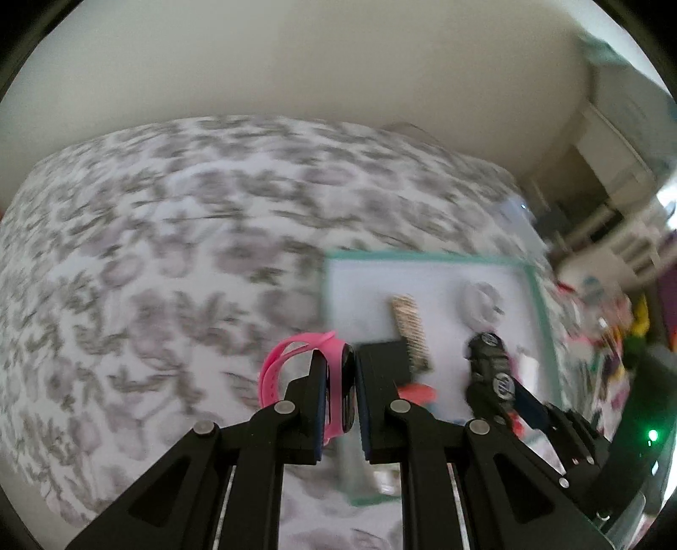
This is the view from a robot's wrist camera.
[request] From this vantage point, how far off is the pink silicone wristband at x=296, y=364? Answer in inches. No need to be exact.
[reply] Approx. 9 inches.
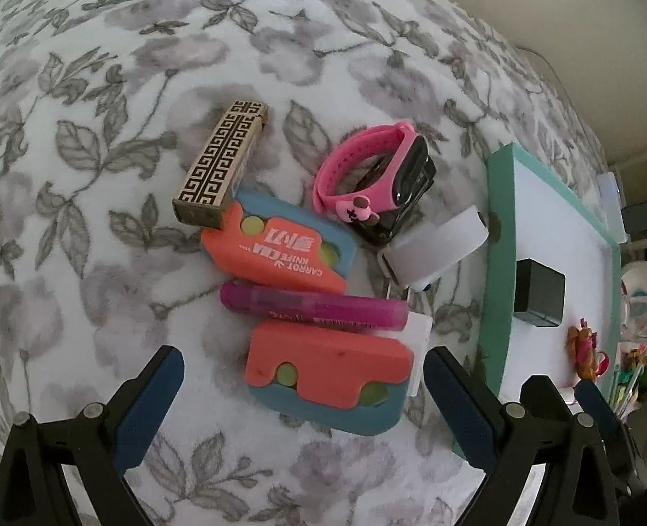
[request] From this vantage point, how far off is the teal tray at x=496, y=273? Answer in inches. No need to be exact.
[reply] Approx. 7 inches.
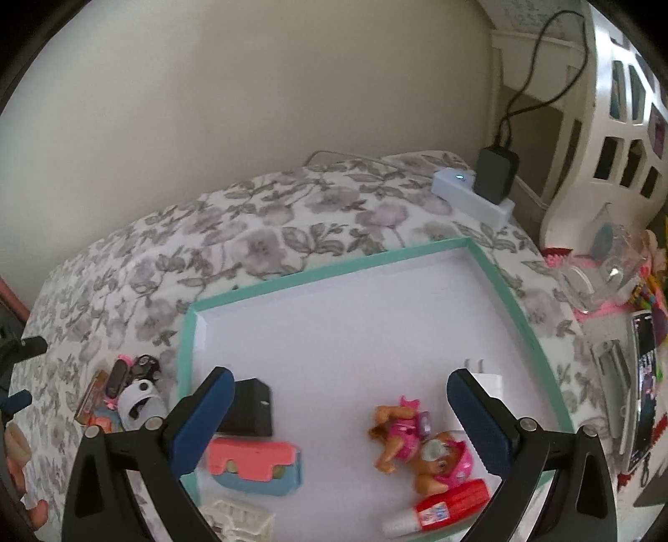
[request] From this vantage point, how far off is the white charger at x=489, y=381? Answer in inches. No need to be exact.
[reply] Approx. 6 inches.
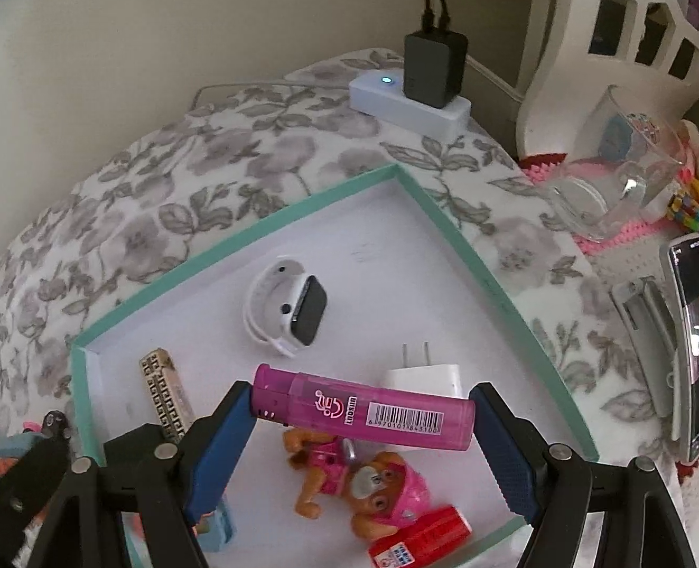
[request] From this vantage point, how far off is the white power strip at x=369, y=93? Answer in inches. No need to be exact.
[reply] Approx. 11 inches.
